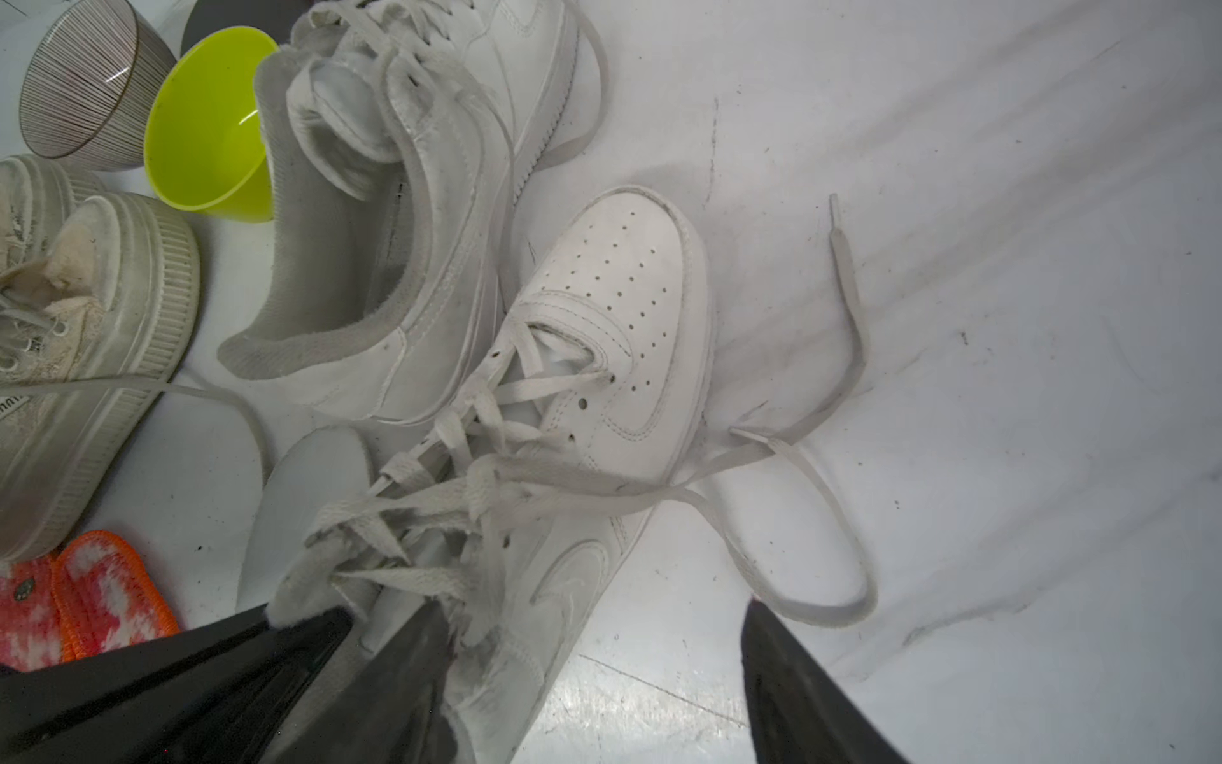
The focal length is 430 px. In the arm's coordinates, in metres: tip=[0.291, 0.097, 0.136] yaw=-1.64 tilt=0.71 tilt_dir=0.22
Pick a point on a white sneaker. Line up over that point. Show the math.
White sneaker: pixel (414, 99)
Spot straight below the gripper: (655, 547)
Error right in the image ≈ -0.074 m
Error up in the image ≈ 0.158 m
Image right, in the arm's axes = (cos(yaw), sin(yaw)) = (cos(-1.64), sin(-1.64)) = (-0.069, -0.998)
Image up, in the arm's axes = (-sin(yaw), cos(yaw)) = (0.998, -0.069)
Move = error right × image right + error up × image up = -0.074 × (-0.069, -0.998) + 0.158 × (0.998, -0.069) = (0.163, 0.063) m
Target = tip + move = (0.291, 0.097) + (0.163, 0.063) = (0.454, 0.160) m
Length of the move = √(0.163² + 0.063²) = 0.175 m
Lined up already (within 0.02 m)? 0.175 ≥ 0.02, so no
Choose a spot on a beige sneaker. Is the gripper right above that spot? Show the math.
Beige sneaker: pixel (99, 304)
Spot straight below the gripper: (655, 547)
Error right in the image ≈ -0.341 m
Error up in the image ≈ 0.129 m
Image right, in the arm's axes = (cos(yaw), sin(yaw)) = (cos(-1.64), sin(-1.64)) = (-0.069, -0.998)
Image up, in the arm's axes = (-sin(yaw), cos(yaw)) = (0.998, -0.069)
Move = error right × image right + error up × image up = -0.341 × (-0.069, -0.998) + 0.129 × (0.998, -0.069) = (0.152, 0.331) m
Target = tip + move = (0.291, 0.097) + (0.152, 0.331) = (0.443, 0.428) m
Length of the move = √(0.152² + 0.331²) = 0.364 m
Lined up (within 0.02 m)? 0.364 ≥ 0.02, so no
